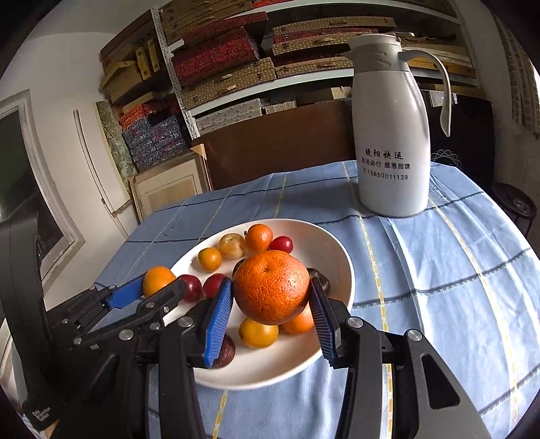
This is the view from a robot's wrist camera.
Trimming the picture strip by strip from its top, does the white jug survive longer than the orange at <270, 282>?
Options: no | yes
no
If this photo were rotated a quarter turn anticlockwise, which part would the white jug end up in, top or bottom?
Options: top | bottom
top
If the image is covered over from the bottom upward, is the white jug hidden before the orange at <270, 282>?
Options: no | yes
no
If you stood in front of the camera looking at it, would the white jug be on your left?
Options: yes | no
yes
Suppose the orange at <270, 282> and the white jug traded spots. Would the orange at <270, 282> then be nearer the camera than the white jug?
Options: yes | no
no
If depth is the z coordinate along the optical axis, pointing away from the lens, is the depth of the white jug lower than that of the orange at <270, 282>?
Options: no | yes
no
